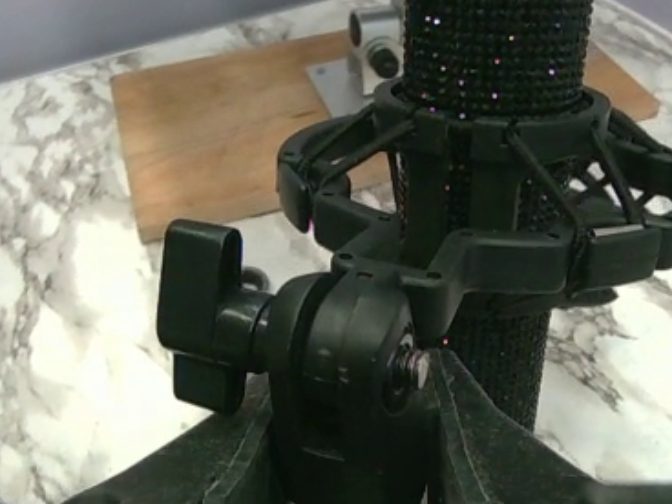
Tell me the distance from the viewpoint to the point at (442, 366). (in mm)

127 millimetres

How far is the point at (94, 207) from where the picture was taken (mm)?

566 millimetres

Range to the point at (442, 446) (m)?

0.09 metres

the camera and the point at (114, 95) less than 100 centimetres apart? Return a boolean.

True

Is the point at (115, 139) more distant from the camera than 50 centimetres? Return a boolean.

True

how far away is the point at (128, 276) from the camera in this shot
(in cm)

51 centimetres

